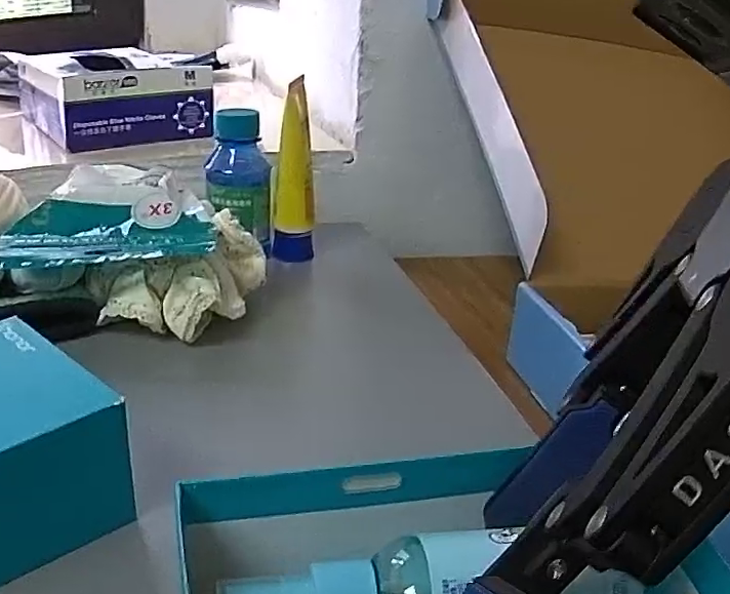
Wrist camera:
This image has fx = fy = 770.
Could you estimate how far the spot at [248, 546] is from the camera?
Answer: roughly 9.2 inches
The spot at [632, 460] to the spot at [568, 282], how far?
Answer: roughly 12.7 inches
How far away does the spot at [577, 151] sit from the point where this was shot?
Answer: roughly 21.2 inches
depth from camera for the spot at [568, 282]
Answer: roughly 18.6 inches
